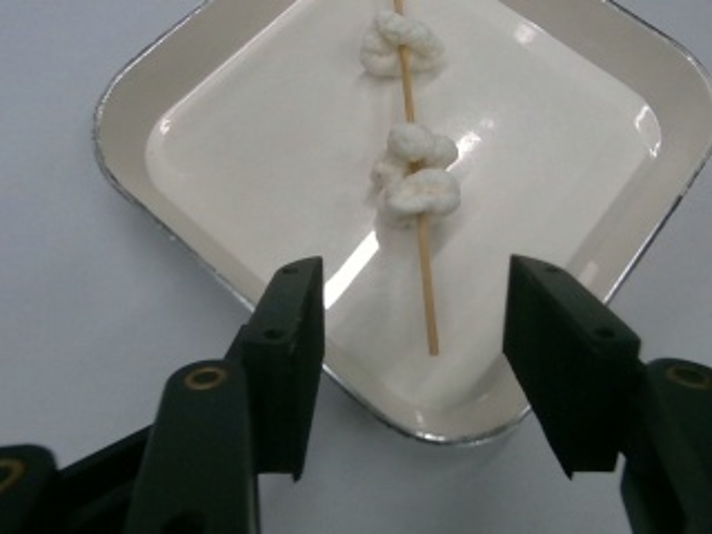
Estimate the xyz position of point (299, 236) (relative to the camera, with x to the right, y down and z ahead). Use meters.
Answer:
(-0.017, -0.009, 0.148)

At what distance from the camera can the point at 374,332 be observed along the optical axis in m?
0.140

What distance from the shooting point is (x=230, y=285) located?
0.126 metres

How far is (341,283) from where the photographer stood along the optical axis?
144mm

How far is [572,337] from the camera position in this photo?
74 mm

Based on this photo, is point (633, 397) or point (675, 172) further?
point (675, 172)

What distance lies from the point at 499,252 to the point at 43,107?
0.156m

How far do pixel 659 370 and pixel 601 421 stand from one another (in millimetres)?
11

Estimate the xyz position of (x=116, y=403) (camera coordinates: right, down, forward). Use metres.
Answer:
(-0.066, 0.038, 0.134)

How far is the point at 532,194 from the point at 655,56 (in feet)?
0.204

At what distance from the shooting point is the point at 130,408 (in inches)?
5.26

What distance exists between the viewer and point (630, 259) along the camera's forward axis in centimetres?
13.1

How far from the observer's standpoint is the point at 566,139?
0.526 ft

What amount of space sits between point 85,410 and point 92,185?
6.9 cm

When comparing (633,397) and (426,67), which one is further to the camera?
(426,67)

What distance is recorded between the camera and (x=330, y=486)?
12.9 cm

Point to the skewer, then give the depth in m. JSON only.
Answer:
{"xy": [417, 210], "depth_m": 0.141}

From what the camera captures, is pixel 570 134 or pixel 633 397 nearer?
pixel 633 397
